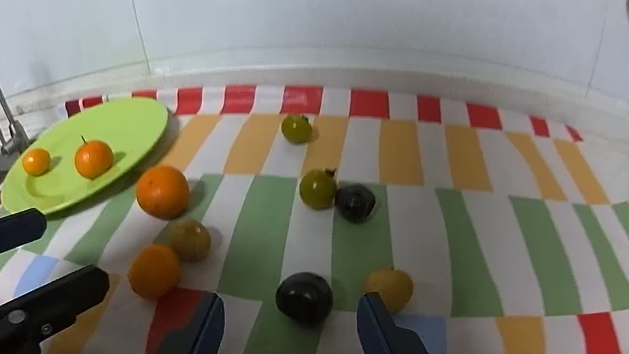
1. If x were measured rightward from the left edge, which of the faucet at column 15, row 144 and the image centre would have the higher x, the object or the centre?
The centre
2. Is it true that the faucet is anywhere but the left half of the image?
No
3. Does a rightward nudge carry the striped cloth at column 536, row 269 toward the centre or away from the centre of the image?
Away from the centre
